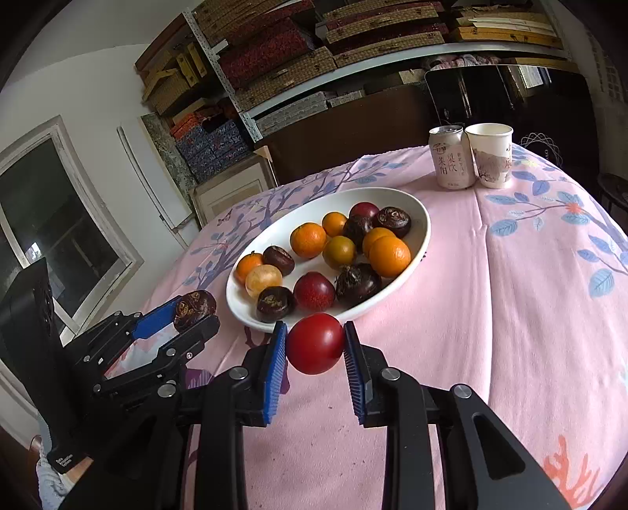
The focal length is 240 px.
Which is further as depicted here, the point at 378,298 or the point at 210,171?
the point at 210,171

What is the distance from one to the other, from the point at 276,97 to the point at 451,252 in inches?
46.11

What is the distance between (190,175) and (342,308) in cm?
169.6

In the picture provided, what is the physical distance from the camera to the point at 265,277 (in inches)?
10.19

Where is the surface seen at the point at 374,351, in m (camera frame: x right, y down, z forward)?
(0.025, 0.036, 0.096)

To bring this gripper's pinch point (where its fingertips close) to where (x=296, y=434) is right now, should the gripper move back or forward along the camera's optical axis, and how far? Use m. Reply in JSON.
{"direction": "forward", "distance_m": 0.023}

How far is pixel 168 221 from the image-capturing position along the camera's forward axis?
1.323 meters

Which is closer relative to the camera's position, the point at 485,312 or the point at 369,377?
the point at 369,377

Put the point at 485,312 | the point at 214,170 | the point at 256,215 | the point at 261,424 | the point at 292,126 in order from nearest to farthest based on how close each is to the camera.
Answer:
the point at 261,424 → the point at 485,312 → the point at 256,215 → the point at 292,126 → the point at 214,170

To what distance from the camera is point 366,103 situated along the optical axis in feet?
2.930

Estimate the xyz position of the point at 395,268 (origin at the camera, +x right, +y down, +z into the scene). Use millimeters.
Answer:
(65, 1, 191)

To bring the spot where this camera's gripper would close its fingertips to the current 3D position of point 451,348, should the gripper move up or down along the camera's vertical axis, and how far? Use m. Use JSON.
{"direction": "down", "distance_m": 0.024}

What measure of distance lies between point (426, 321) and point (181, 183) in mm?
1701

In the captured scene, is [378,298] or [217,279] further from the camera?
[217,279]

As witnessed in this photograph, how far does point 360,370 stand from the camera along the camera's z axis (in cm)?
8.2

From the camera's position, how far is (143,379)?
0.105 meters

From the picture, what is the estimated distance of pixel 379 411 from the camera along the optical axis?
2.64 inches

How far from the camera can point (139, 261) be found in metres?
1.161

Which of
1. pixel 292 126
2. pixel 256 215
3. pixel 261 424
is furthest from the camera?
pixel 292 126

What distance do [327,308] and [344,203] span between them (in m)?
0.197

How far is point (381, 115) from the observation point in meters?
0.904

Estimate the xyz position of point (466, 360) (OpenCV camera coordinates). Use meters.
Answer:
(0.108, 0.067, 0.140)

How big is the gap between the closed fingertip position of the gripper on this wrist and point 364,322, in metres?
0.094

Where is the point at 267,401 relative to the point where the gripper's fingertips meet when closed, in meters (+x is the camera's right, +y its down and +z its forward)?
(-0.017, 0.008, -0.058)

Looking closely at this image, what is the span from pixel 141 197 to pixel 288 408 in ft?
4.973

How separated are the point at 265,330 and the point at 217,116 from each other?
164.8 centimetres

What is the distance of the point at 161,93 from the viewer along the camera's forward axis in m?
1.028
